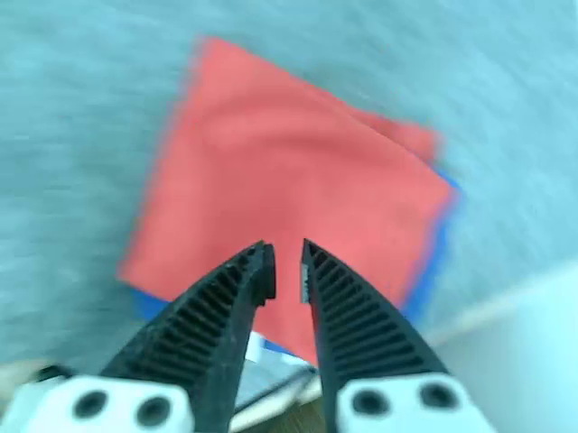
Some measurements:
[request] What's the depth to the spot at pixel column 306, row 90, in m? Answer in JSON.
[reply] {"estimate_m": 0.259}
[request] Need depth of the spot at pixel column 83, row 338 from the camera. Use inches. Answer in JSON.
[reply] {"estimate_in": 9.5}
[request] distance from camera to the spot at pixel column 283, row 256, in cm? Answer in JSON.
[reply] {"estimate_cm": 26.9}
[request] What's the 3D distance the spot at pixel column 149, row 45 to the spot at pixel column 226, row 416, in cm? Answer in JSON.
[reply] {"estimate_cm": 20.8}
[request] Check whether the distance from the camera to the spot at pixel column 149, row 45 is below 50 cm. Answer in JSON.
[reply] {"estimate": true}
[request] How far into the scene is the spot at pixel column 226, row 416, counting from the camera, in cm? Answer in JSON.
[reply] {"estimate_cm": 9.7}
